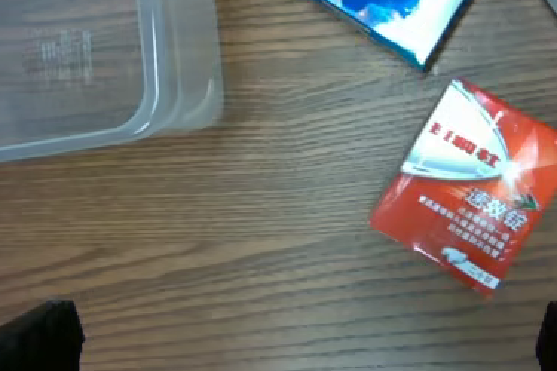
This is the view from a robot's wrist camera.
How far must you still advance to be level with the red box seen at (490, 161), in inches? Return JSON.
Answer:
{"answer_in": 5.5}
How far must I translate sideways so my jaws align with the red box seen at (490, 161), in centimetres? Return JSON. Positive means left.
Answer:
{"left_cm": -9.0}
